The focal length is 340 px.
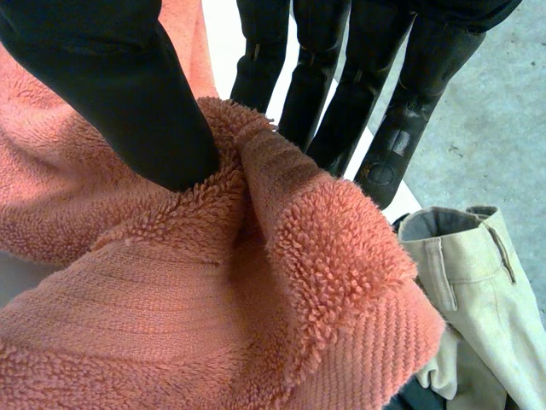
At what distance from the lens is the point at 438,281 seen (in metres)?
0.254

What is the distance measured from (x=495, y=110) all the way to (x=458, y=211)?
30.1cm

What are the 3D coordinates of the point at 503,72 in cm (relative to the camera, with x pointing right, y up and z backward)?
(37.3, 20.7, -53.1)

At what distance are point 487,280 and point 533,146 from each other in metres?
0.428

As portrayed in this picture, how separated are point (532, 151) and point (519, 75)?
12.4 cm

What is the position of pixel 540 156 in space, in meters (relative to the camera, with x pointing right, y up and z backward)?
(0.441, 0.074, -0.543)

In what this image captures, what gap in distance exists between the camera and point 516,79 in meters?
0.526

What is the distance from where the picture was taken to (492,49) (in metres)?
0.529

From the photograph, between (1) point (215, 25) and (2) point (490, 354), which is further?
(1) point (215, 25)

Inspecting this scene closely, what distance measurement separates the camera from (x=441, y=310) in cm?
25.5

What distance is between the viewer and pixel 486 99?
0.555 metres

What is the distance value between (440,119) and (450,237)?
42.4 centimetres

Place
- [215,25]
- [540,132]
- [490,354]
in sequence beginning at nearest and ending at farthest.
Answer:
[490,354], [215,25], [540,132]

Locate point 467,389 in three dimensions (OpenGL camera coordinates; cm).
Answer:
(15.4, -14.5, -25.9)

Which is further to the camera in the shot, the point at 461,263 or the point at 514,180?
the point at 514,180

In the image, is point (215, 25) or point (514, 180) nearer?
point (215, 25)

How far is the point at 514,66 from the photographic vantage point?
52.2 centimetres

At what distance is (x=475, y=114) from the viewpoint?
22.41 inches

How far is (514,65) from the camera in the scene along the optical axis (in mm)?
522

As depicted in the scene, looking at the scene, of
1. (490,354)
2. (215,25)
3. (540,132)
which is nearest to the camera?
(490,354)

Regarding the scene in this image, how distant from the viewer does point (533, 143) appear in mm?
542

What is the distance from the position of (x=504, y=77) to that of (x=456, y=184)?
0.190 m

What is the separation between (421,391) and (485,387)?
0.046 meters
